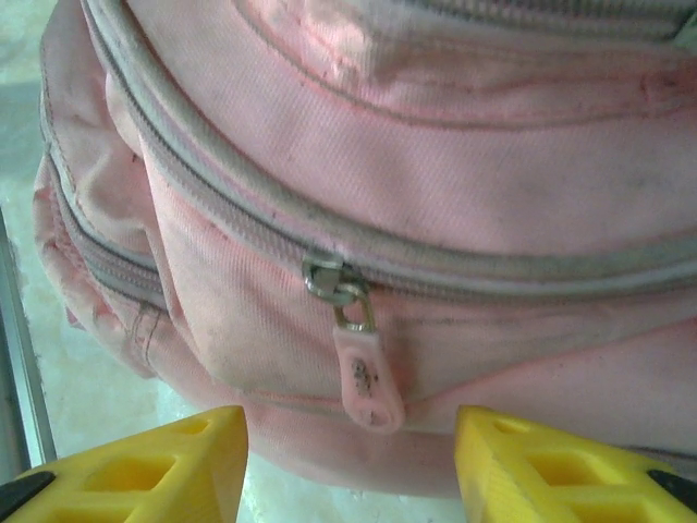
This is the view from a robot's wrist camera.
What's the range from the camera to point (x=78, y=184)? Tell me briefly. 13 cm from the camera.
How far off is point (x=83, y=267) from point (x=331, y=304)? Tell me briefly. Roughly 11 cm.
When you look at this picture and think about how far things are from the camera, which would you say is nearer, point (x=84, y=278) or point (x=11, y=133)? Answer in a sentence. Point (x=84, y=278) is nearer the lens.
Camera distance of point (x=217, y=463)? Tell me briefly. 7 cm, roughly.
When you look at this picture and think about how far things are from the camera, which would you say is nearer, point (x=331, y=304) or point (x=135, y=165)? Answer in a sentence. It's point (x=331, y=304).
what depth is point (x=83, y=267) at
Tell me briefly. 15 cm or so.
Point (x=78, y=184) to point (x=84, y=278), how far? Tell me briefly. Approximately 4 cm.
